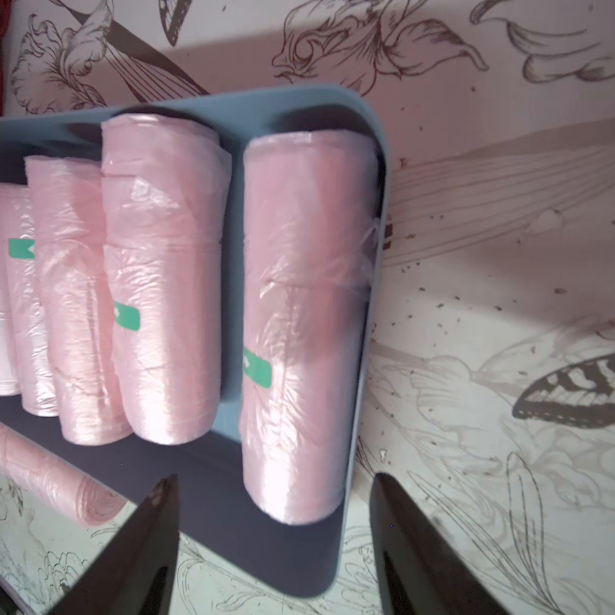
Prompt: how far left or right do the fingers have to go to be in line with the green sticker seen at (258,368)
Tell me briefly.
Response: Something like 8 millimetres to the left.

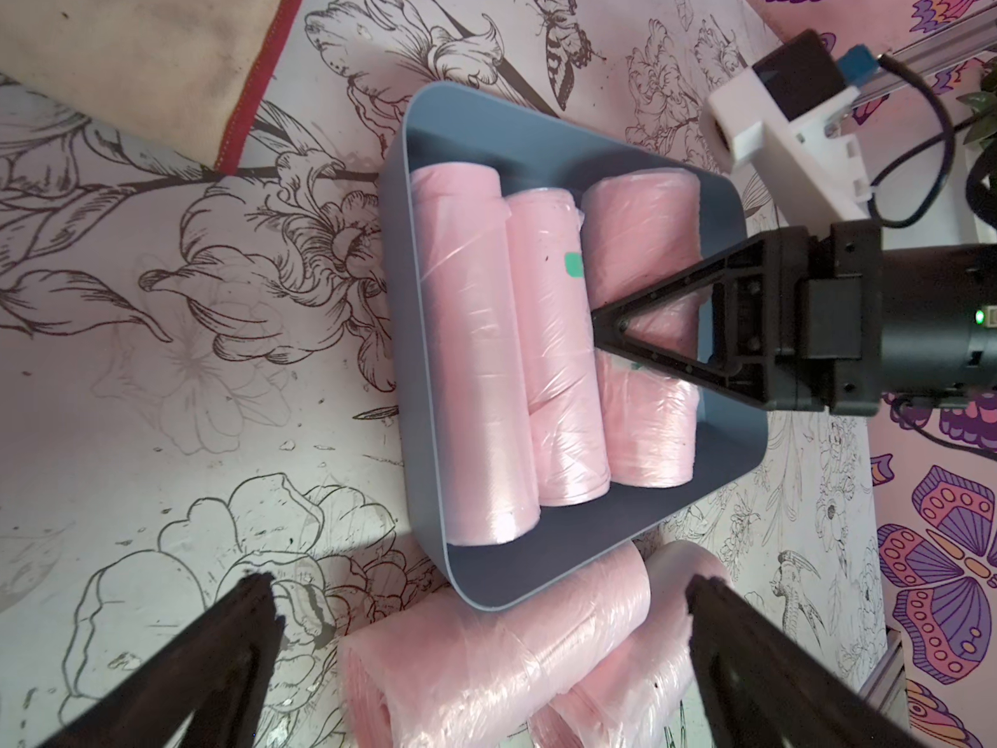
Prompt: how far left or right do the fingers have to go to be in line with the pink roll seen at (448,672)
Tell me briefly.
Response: Something like 13 millimetres to the left.

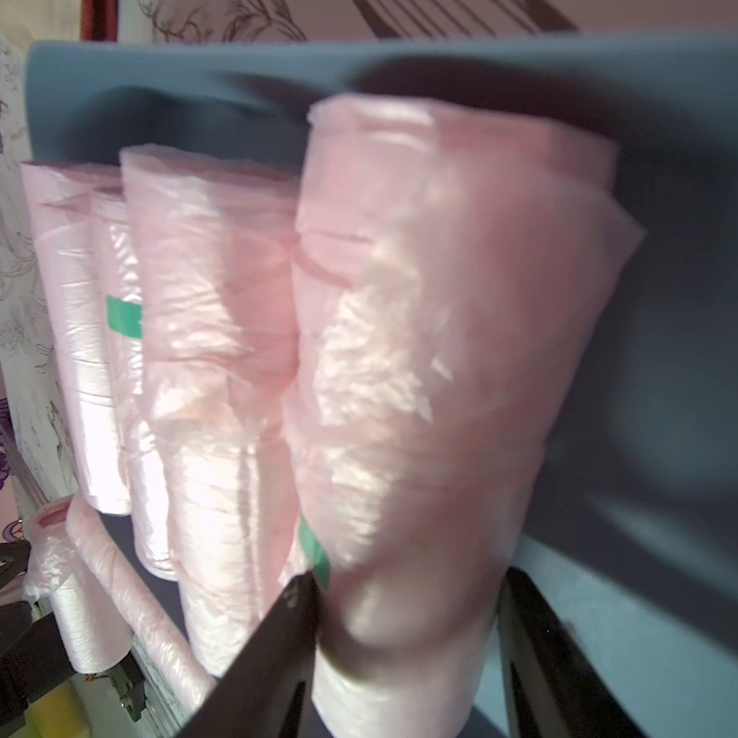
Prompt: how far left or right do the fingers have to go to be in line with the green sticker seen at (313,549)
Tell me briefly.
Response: Something like 20 millimetres to the left.

